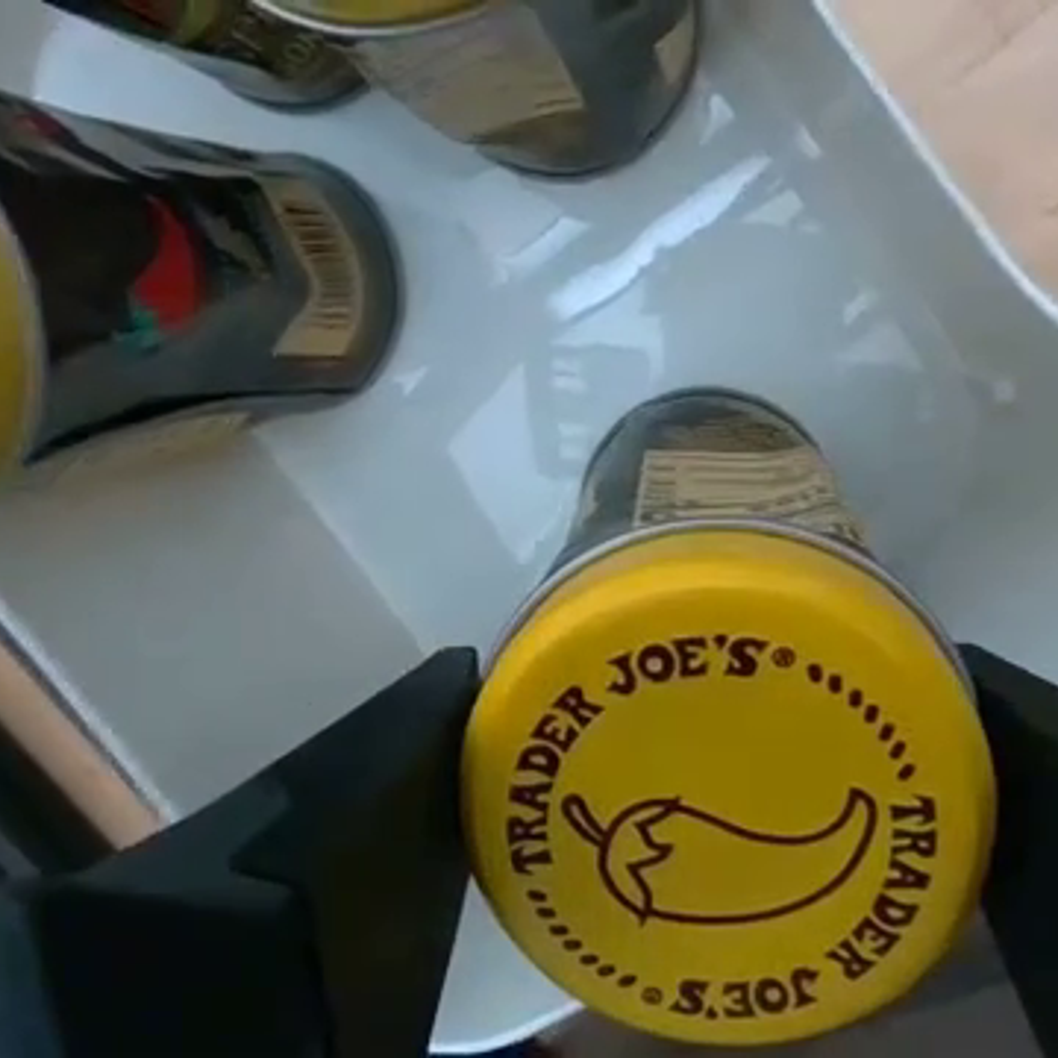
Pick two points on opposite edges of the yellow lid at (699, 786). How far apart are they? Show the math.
Real size ≈ 4.6 cm
Opposite edges: (465, 786), (991, 786)
Size in the image = 991 - 465 = 526 px
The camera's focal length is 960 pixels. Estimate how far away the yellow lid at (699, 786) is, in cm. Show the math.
Depth = focal length × real size / size in the image = 960 × 4.6 / 526 = 8.4 cm
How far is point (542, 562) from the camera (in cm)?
19.7
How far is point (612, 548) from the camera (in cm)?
8.6
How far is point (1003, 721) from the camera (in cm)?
8.7
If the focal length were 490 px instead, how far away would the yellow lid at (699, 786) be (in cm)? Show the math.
Depth = focal length × real size / size in the image = 490 × 4.6 / 526 = 4.3 cm
